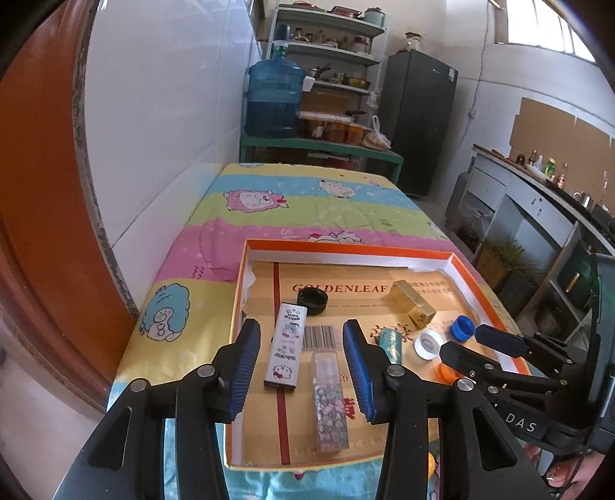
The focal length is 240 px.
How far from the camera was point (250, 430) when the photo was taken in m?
0.137

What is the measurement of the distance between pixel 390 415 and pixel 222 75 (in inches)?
26.50

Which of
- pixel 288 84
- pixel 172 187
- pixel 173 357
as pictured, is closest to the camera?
pixel 173 357

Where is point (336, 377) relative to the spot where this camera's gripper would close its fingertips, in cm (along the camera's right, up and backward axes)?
(2.5, -4.9, -3.0)

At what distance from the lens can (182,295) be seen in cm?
22.7

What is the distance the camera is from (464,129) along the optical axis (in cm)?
161.5

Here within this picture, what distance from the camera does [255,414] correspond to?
0.148m

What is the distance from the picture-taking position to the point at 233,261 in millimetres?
279

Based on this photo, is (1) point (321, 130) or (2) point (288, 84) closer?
(2) point (288, 84)

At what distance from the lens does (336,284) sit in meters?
0.270

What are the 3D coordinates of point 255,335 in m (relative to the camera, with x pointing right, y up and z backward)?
(-0.023, -0.035, -0.110)

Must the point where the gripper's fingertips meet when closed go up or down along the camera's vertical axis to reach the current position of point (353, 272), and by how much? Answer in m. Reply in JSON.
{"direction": "up", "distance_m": 0.023}

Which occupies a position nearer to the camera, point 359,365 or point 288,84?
point 359,365

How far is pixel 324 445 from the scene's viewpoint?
0.121m

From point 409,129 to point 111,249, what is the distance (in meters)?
2.276

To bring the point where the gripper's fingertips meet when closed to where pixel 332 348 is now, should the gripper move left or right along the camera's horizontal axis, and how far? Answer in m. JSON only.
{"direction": "right", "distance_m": 0.026}

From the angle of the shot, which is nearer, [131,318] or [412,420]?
[412,420]

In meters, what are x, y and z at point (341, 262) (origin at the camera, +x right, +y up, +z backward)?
(0.049, 0.001, -0.294)

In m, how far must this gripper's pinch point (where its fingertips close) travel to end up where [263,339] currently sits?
0.080

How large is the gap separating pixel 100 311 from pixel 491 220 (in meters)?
1.616

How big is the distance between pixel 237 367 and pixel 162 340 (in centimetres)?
14.9

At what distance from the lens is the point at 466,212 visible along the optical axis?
1.339 meters

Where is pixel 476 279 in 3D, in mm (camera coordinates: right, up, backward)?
(294, -27, -323)

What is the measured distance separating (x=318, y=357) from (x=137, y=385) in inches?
5.30

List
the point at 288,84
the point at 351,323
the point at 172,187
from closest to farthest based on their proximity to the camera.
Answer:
1. the point at 351,323
2. the point at 172,187
3. the point at 288,84

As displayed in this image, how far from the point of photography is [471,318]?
0.244 metres
